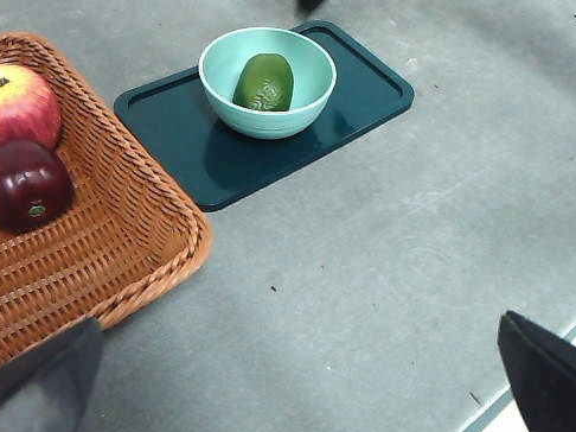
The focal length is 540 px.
Q: Looking at the image, is the red apple situated on the gripper's left or right? Tell me briefly.
A: My answer: left.
Q: Need to know: does aligning with the brown wicker basket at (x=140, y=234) require a leftward move of the jaws? Yes or no?
A: Yes.
Q: How far off are the gripper fingertips from the dark purple round fruit? [meters] Tell me briefly.
A: Roughly 0.313m.
Q: find the forward offset of the brown wicker basket from the fingertips along the tool axis
[meters] Tell me briefly.
A: Still 0.264m.
Q: Forward gap along the tool axis between gripper tips and the avocado? [meters] Tell me briefly.
A: 0.376m ahead.
Q: At what distance from the camera does the pale teal bowl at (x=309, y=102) appear? [meters] Tell me briefly.
A: Maybe 0.494m.
Q: What distance along the pointing axis separates the jaws from the red apple? [meters] Tell me briefly.
A: Around 0.287m forward.
Q: Is the gripper pointing at the avocado tightly enough, meaning within 0.02m? Yes or no?
A: No.
